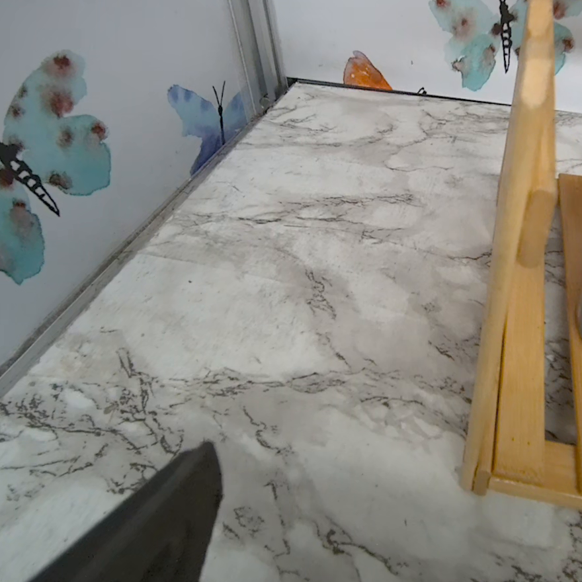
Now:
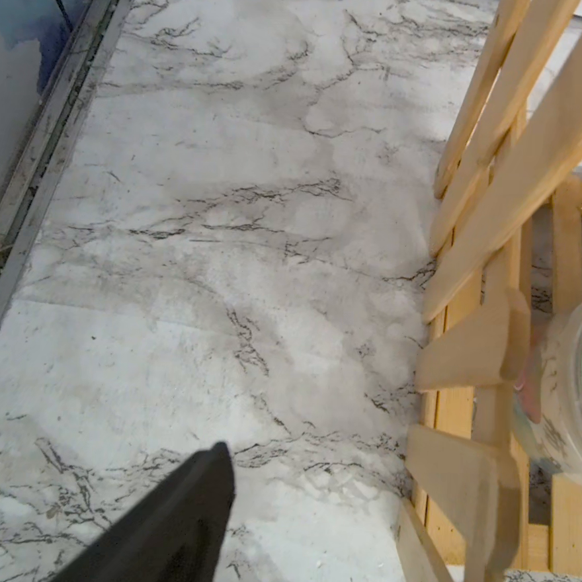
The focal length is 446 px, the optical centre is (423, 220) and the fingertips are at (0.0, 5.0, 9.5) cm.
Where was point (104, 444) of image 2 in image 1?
[174, 358]
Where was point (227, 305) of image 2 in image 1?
[306, 267]
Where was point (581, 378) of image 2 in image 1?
out of view
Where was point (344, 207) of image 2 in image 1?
[415, 210]
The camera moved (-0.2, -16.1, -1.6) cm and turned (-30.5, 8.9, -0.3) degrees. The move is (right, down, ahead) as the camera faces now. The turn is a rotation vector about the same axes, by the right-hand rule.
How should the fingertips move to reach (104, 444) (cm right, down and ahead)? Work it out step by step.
In image 1: (174, 358)
Lens distortion: small
Corrected for the turn = (174, 358) rotated by (30.5, -8.9, 0.3) degrees = (79, 114)
Parallax in y = 114 - 444 = -330 px
Pixels from centre = 114 - 220 = -106 px
Depth = (focal length * move down - pixels from centre * move ahead) / parallax = (446 * (-16.1) - (-106) * (-1.6)) / (-330) = (-7180.6 - 169.6) / (-330) = -7350.2 / (-330) = 22.3 cm
Right of the camera ≈ -16.0 cm
Down from the camera ≈ 10.5 cm
Offset = (right, down, depth) - fingertips = (-16.0, 10.5, 22.3) - (0.0, 5.0, 9.5) = (-16.0, 5.5, 12.8) cm
Would closing now pinch that exact spot? no
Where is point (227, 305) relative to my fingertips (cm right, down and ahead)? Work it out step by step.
In image 1: (306, 267)
Lens distortion: small
Corrected for the turn = (306, 267) rotated by (30.5, -8.9, 0.3) degrees = (211, 11)
Parallax in y = 11 - 305 = -294 px
Pixels from centre = 11 - 220 = -209 px
Depth = (focal length * move down - pixels from centre * move ahead) / parallax = (446 * (-16.1) - (-209) * (-1.6)) / (-294) = (-7180.6 - 334.4) / (-294) = -7515 / (-294) = 25.6 cm
Right of the camera ≈ -11.2 cm
Down from the camera ≈ 4.5 cm
Offset = (right, down, depth) - fingertips = (-11.2, 4.5, 25.6) - (0.0, 5.0, 9.5) = (-11.2, -0.5, 16.1) cm
Would closing now pinch that exact spot? no
